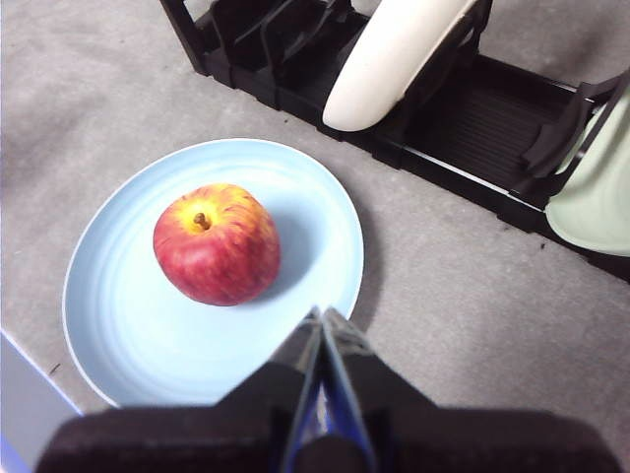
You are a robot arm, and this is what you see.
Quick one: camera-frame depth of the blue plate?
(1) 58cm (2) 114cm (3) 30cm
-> 3
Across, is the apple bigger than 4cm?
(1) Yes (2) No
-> 1
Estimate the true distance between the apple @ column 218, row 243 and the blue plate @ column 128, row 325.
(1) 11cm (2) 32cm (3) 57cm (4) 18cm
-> 1
